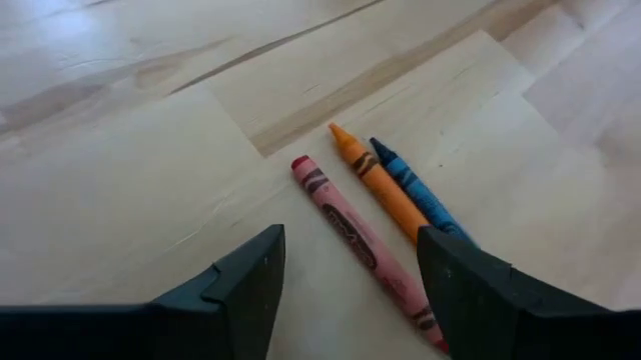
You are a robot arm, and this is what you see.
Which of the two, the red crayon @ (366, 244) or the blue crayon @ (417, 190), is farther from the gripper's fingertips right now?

blue crayon

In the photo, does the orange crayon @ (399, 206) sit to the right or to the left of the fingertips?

right

